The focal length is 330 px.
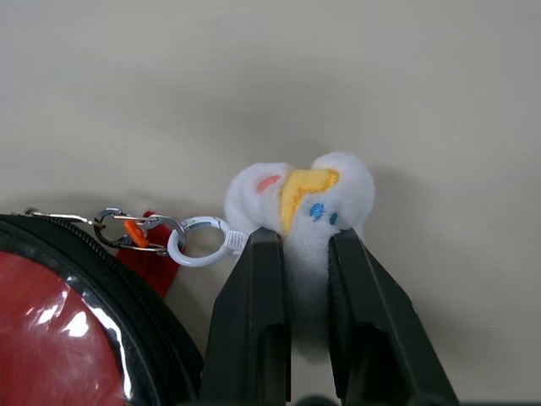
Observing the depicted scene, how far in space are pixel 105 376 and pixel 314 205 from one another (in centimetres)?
7.8

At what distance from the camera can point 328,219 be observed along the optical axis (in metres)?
0.08

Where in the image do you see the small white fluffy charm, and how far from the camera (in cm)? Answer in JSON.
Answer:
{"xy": [314, 199], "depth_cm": 7.9}

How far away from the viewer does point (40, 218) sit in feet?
0.37

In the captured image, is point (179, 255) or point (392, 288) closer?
point (392, 288)

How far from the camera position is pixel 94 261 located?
10.3 cm

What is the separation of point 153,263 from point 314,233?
66 millimetres

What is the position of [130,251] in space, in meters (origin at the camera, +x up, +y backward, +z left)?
(-0.017, -0.117, 0.048)

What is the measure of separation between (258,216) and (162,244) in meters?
0.05

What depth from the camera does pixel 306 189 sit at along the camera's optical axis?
8.1cm

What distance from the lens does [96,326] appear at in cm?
9.8

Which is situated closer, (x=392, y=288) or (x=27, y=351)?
(x=392, y=288)

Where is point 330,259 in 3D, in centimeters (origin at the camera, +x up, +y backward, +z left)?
(-1.3, -7.4, -1.4)

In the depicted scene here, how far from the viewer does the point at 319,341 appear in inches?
2.91

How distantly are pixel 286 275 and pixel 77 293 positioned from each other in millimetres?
68

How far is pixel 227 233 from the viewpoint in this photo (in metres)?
0.10

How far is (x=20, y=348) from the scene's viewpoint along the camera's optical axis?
10.6 cm

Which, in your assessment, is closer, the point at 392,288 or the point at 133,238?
the point at 392,288
